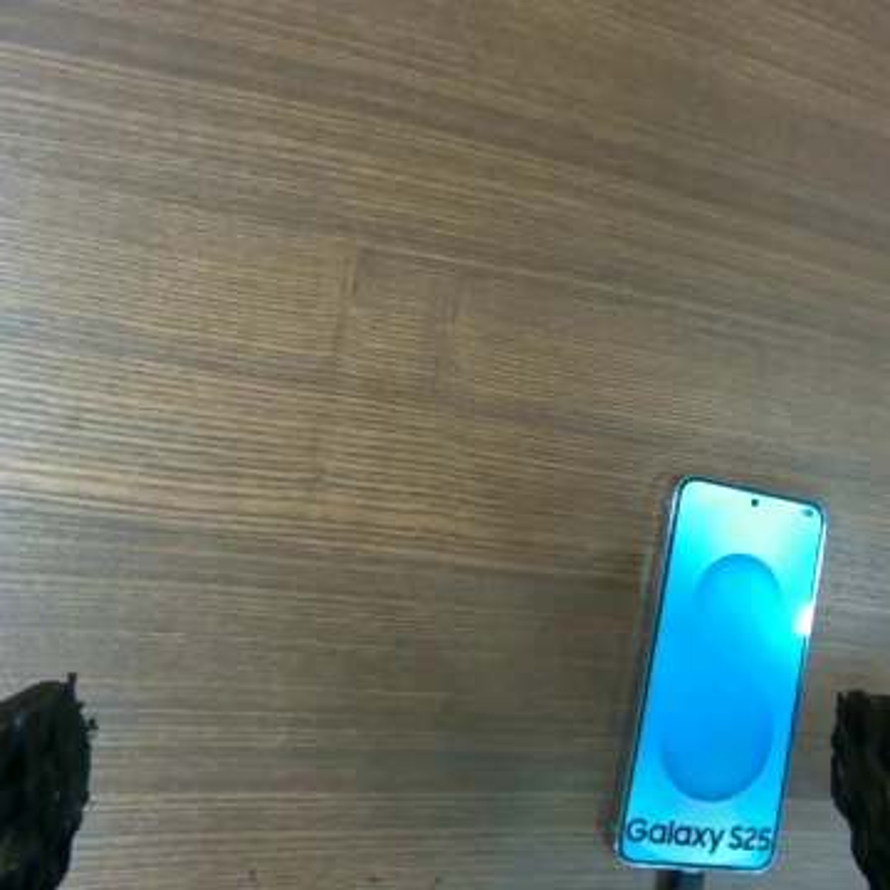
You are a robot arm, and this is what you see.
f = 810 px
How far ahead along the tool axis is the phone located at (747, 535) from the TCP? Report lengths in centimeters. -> 19.4
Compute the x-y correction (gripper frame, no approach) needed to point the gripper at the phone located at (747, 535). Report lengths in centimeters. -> 10.6 to the right, 9.5 down
